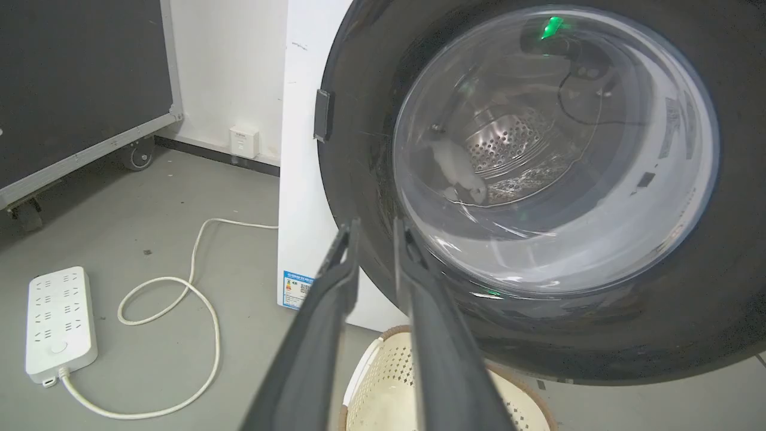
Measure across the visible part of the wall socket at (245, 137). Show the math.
True span ≈ 10.9 cm
Edge pixels: (245, 127), (245, 157)
Apparent span = 157 - 127 = 30 px
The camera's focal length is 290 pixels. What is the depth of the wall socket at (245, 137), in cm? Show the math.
Depth = focal length * true span / apparent span = 290 * 10.9 / 30 = 105.4 cm
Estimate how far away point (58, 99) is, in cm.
61.7
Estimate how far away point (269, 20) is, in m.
0.84
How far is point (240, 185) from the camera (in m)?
1.02
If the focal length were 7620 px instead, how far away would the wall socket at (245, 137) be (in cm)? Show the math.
Depth = focal length * true span / apparent span = 7620 * 10.9 / 30 = 2768.6 cm
